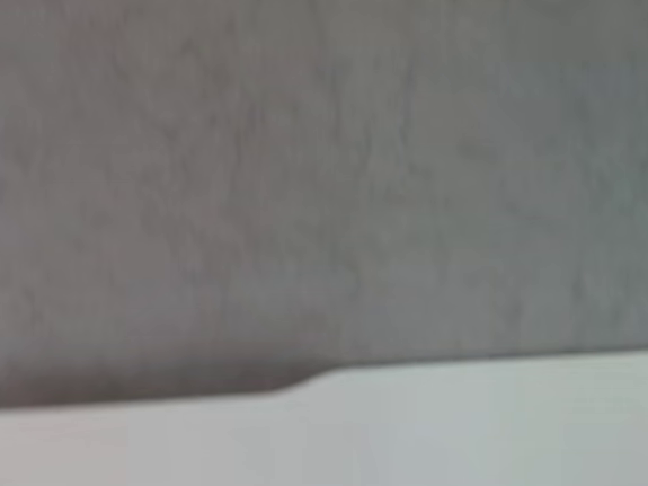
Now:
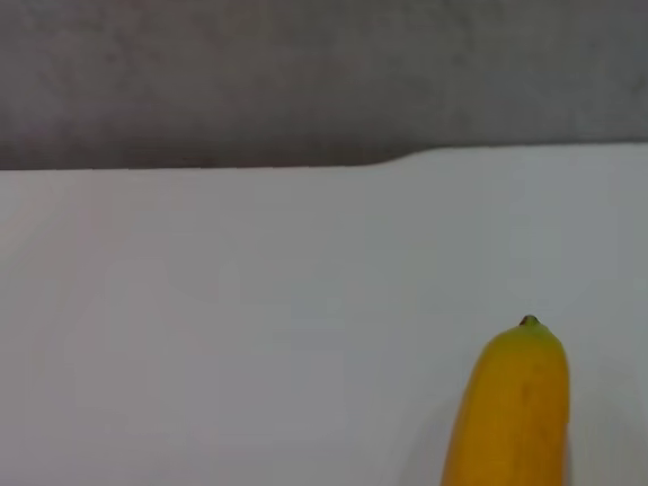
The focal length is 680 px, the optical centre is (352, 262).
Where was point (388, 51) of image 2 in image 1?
[276, 284]
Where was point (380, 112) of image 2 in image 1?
[276, 336]
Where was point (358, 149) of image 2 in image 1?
[259, 369]
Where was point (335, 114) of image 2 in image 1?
[233, 340]
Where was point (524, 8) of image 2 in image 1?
[395, 246]
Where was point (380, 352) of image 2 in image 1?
out of view
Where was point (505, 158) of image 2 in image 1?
[396, 377]
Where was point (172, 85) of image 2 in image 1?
[72, 322]
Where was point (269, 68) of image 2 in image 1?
[165, 303]
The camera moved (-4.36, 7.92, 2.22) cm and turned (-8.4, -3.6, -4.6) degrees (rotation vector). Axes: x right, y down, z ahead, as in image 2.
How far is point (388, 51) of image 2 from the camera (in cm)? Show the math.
Match in image 1: (276, 284)
Lens distortion: small
With the camera's turn undone = (276, 284) rotated by (8.4, 3.6, 4.6) degrees = (321, 180)
Disparity in y = 180 − 51 = 129 px
Pixels from centre = 180 − 262 = -82 px
Depth = (focal length × move down − pixels from centre × move ahead) ÷ disparity = (680 × 7.92 − (-82) × 2.22) ÷ 129 = (5385.6 − (-182.04)) ÷ 129 = 5567.64 ÷ 129 = 43.2 cm
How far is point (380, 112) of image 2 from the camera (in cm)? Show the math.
Match in image 1: (276, 336)
Lens distortion: small
With the camera's turn undone = (276, 336) rotated by (8.4, 3.6, 4.6) degrees = (318, 231)
Disparity in y = 231 − 112 = 119 px
Pixels from centre = 231 − 262 = -31 px
Depth = (focal length × move down − pixels from centre × move ahead) ÷ disparity = (680 × 7.92 − (-31) × 2.22) ÷ 119 = (5385.6 − (-68.82)) ÷ 119 = 5454.42 ÷ 119 = 45.8 cm
